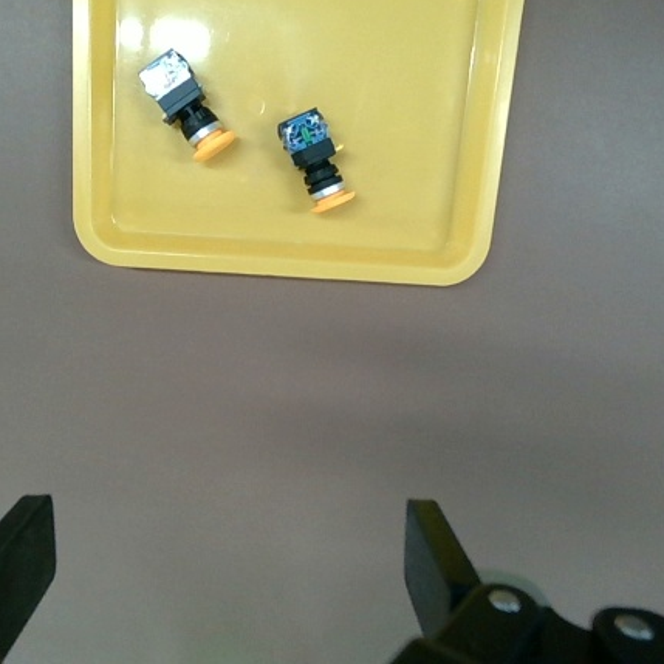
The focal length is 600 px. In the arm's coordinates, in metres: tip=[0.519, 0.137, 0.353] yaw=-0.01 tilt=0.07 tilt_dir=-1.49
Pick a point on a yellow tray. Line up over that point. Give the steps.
Yellow tray: pixel (375, 22)
Spot straight below the gripper: (255, 288)
Offset right in the image ≈ 0.100 m
Offset up in the image ≈ 0.213 m
Image right, in the arm's axes = (cos(yaw), sin(yaw)) = (cos(-0.01), sin(-0.01)) = (1.000, -0.010)
Image up, in the arm's axes = (-sin(yaw), cos(yaw)) = (0.010, 1.000)
Move = offset right × image right + offset up × image up = 0.100 × (1.000, -0.010) + 0.213 × (0.010, 1.000) = (0.102, 0.212) m
New position = tip + move = (0.519, 0.137) + (0.102, 0.212) = (0.621, 0.349) m
Length of the move = √(0.102² + 0.212²) = 0.235 m
Lined up already (within 0.02 m)? 0.235 ≥ 0.02, so no
